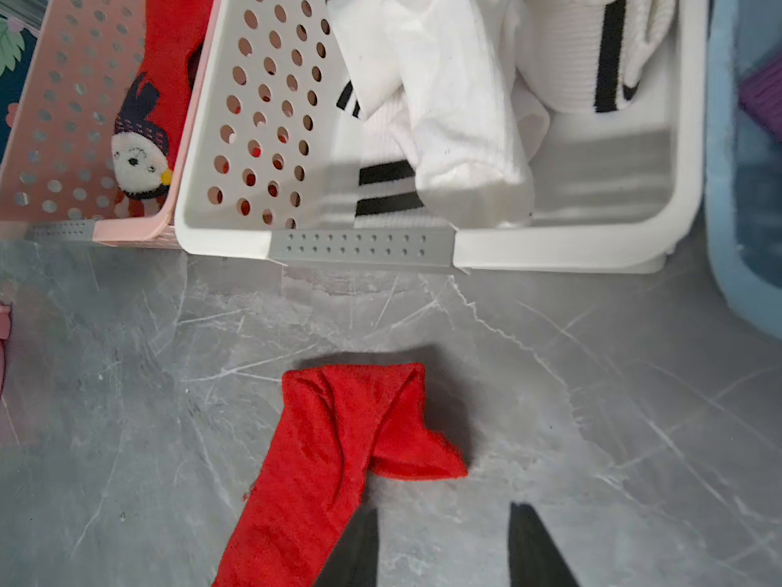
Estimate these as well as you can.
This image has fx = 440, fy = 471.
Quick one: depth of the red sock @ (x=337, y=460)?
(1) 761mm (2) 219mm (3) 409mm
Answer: (2)
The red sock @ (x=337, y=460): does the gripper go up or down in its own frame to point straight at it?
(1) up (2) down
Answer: (2)
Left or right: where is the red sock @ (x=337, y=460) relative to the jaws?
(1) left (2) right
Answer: (1)
